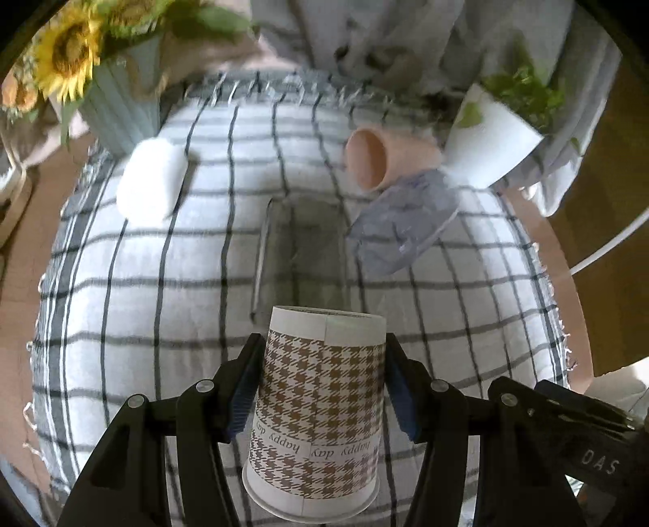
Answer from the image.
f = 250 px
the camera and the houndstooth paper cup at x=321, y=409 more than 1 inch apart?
Yes.

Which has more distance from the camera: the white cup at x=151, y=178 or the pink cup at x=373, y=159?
The pink cup.

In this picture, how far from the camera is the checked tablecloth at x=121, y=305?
Approx. 6.6 inches.

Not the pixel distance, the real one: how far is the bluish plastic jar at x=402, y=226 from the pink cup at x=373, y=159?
Approx. 4.4 inches.

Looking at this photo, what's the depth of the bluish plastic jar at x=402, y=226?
Approx. 7.3 inches.

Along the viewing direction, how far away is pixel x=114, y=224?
Approx. 7.7 inches.

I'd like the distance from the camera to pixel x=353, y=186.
Approx. 10.8 inches.

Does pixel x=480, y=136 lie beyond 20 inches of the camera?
No.

